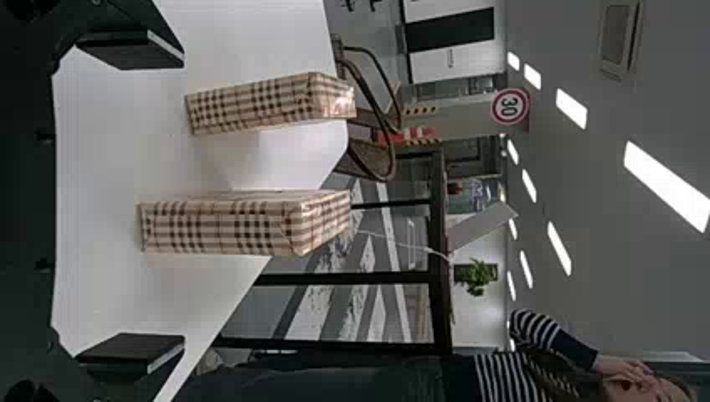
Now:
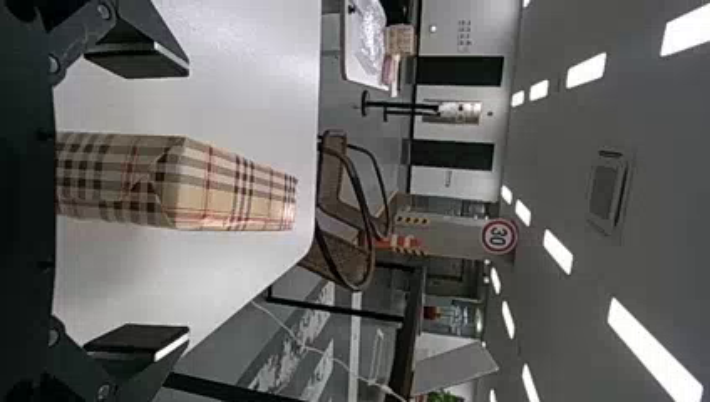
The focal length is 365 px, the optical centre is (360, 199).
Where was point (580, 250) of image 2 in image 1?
[593, 102]
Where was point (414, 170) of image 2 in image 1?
[413, 57]
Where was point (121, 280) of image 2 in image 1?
[257, 175]
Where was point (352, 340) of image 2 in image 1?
[386, 232]
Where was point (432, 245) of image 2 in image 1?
[445, 130]
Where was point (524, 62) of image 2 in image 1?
out of view
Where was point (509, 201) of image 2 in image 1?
[517, 68]
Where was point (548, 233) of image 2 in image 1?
[560, 92]
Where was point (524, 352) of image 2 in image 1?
[547, 212]
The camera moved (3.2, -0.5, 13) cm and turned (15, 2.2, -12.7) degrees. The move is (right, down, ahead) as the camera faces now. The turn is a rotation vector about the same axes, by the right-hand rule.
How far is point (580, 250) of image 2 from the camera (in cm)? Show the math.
Same point in image 1: (593, 102)
Lens distortion: small
Without the rotation = (593, 102) rotated by (-15, -2.2, 12.7) degrees = (575, 250)
Disparity in x = 575 - 580 = -5 px, too small to triangulate
Depth by eye ≈ 434.2 cm
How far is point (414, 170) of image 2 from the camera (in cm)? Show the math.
Same point in image 1: (413, 57)
Lens distortion: small
Without the rotation = (413, 57) rotated by (-15, -2.2, 12.7) degrees = (414, 171)
Disparity in y = 171 - 170 = 1 px, too small to triangulate
Depth by eye ≈ 1075.2 cm
